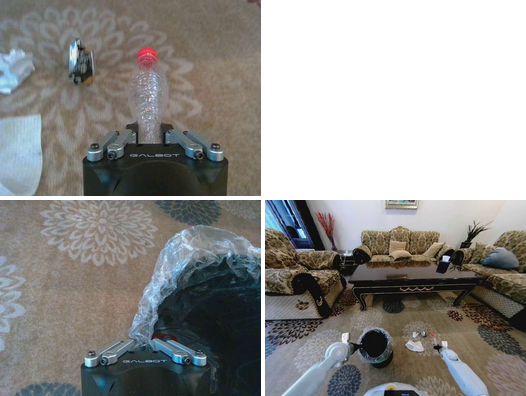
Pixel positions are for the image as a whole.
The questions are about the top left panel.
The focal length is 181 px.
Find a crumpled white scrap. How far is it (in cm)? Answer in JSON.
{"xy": [12, 69], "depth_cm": 27.4}
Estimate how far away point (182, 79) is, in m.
0.337
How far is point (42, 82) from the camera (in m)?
0.298
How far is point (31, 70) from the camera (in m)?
0.306
